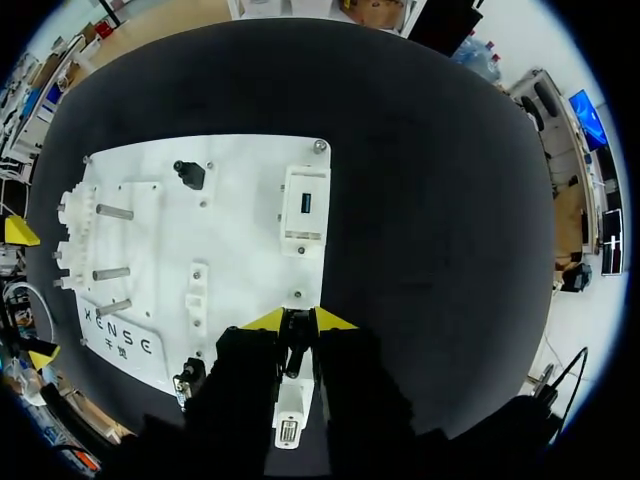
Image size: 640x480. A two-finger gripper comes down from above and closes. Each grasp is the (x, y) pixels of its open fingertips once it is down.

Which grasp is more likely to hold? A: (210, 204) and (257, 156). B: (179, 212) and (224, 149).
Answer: B

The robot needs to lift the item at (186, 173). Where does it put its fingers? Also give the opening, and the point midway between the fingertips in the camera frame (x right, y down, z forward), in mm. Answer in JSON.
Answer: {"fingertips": [[196, 216], [204, 146]], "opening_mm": 52, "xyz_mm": [-77, -38, 131]}

